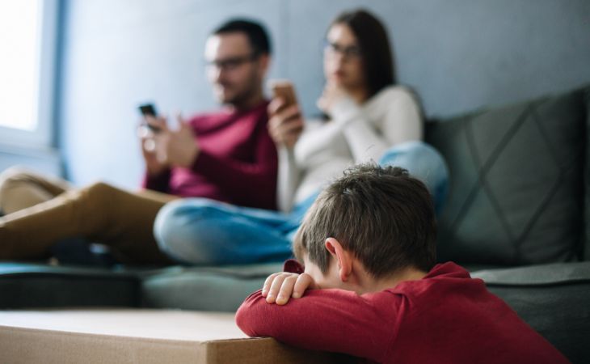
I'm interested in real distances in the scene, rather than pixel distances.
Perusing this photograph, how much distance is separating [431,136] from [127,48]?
174cm

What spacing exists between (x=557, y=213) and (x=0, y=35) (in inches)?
103

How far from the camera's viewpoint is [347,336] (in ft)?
1.94

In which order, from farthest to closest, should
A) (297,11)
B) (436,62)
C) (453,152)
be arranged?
(297,11), (436,62), (453,152)

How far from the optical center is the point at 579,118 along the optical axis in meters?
1.29

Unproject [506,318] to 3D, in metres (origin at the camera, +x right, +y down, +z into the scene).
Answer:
(0.23, 0.15, 0.60)

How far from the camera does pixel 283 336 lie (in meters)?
0.64

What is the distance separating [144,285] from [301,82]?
1.09 meters

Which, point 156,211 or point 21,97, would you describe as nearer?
point 156,211

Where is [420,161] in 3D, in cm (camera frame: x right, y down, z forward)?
(26, -4, 115)

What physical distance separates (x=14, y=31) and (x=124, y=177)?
0.94 m

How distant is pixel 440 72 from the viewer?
1.78 meters

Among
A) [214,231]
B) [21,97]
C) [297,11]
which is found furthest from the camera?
[21,97]

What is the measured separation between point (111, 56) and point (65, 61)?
345mm

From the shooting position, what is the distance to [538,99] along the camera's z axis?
1.37 meters

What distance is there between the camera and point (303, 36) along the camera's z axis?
7.00 ft

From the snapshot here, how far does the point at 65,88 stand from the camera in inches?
115

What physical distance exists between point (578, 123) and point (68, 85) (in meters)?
2.49

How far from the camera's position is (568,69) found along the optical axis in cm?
153

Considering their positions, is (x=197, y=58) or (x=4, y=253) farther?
(x=197, y=58)

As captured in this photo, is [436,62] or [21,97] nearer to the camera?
[436,62]

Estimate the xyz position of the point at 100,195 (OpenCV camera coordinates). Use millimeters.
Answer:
(-496, 34, 1416)

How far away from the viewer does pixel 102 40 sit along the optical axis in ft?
9.20
